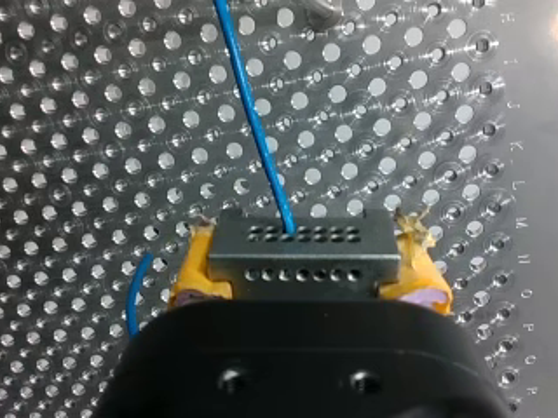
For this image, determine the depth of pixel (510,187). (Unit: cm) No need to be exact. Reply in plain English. From the lens, pixel (510,187) is about 29 centimeters away.
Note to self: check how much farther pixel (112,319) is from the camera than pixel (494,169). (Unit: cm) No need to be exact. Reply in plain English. From the camera, pixel (112,319) is more distant than pixel (494,169) by 5 centimeters.
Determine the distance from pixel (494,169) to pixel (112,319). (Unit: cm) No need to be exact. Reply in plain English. The distance separating pixel (494,169) and pixel (112,319) is roughly 25 centimeters.
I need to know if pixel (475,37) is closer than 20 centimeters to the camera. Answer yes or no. No
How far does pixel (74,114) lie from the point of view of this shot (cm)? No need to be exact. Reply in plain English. The z-distance from the camera to pixel (74,114) is 30 centimeters.
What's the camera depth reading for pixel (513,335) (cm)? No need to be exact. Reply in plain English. The camera is separated from pixel (513,335) by 31 centimeters.
